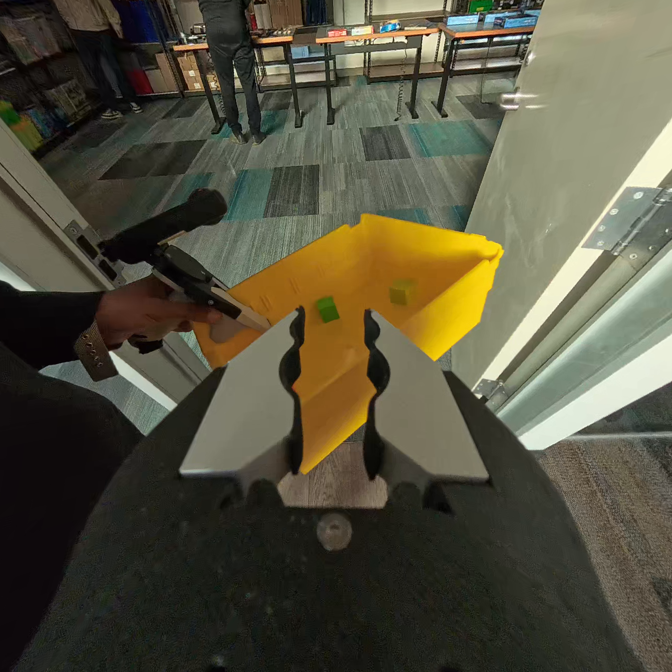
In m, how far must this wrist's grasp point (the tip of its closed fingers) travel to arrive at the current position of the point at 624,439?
1.59

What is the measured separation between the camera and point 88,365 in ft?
0.96

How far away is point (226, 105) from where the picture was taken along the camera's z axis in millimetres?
3109

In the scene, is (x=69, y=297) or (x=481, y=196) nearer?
(x=69, y=297)

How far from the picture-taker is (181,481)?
6.1 centimetres

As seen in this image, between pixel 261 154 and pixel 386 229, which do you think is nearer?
pixel 386 229

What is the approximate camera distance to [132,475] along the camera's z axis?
6.2 cm

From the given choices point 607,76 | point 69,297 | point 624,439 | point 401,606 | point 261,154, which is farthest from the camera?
point 261,154

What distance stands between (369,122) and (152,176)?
2.55 metres

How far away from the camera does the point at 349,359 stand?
13.55 inches

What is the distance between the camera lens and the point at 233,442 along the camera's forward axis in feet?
0.23

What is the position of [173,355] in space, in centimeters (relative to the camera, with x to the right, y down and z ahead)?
(-37.4, 4.4, 64.9)

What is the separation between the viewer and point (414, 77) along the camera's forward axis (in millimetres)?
3351

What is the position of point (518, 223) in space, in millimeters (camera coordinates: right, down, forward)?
(535, -329, 827)

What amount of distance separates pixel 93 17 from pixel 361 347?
18.934 feet

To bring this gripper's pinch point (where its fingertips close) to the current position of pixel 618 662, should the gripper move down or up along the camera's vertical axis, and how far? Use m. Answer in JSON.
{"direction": "down", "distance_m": 0.060}

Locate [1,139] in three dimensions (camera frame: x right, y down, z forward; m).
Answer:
(-0.409, -0.240, 0.344)

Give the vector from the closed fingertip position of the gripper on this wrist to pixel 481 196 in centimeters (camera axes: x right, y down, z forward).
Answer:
(65.1, -60.8, 110.9)

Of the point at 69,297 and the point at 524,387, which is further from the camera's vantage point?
the point at 524,387

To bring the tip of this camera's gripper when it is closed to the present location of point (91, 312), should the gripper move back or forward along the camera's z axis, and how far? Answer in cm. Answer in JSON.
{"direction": "forward", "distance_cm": 14.4}

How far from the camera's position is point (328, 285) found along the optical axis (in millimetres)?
419

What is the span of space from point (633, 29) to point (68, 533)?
969mm

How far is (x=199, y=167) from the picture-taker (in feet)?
9.67

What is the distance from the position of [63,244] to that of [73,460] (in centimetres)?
37.3

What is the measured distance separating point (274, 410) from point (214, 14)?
3987 mm

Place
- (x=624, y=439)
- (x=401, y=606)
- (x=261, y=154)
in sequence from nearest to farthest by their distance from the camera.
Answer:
(x=401, y=606)
(x=624, y=439)
(x=261, y=154)

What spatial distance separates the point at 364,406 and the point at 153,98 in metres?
6.63
